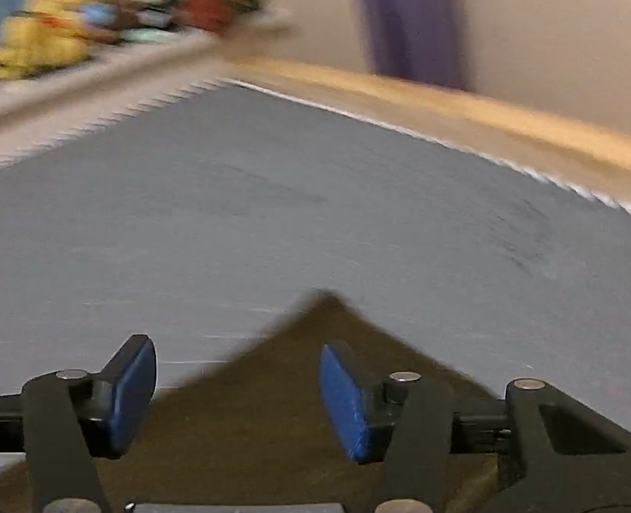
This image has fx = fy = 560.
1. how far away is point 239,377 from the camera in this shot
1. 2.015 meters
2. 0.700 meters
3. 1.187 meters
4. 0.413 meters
4. 0.413 meters
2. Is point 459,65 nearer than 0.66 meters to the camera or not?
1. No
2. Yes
1. No
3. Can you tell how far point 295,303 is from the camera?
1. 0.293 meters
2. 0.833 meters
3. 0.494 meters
3. 0.494 meters
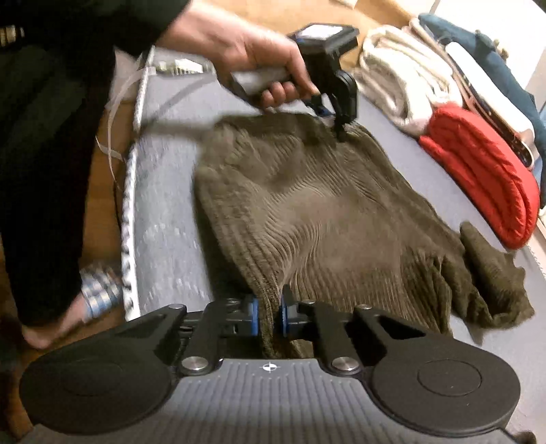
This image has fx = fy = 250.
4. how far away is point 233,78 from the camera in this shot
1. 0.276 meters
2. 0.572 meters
1. 0.276 meters
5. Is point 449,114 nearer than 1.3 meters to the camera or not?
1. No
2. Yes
2. Yes
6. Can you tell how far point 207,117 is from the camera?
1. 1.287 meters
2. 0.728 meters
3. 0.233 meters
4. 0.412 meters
4. 0.412 meters
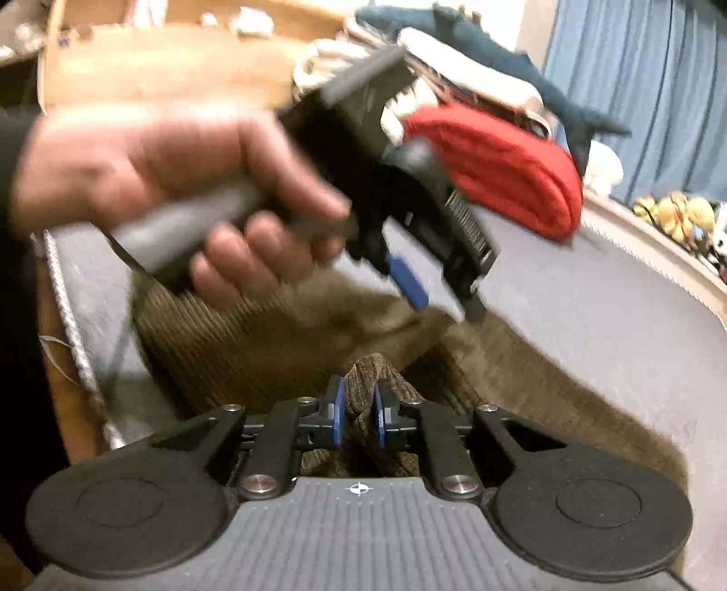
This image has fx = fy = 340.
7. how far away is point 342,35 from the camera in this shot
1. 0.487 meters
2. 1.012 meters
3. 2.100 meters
2. 1.012 meters
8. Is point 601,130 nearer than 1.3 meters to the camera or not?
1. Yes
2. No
1. Yes
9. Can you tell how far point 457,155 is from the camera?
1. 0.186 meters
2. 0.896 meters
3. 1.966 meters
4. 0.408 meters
2. 0.896 meters
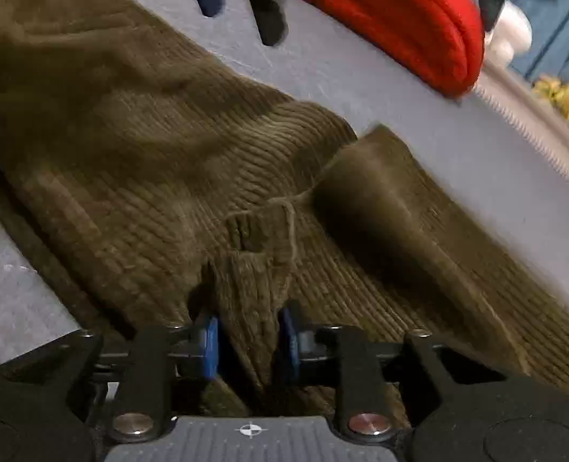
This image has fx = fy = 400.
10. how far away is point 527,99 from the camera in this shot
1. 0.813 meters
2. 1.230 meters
2. 1.230 meters
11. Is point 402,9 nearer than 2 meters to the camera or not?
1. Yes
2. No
1. Yes
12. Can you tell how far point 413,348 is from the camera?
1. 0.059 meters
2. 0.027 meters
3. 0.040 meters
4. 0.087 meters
4. 0.087 meters
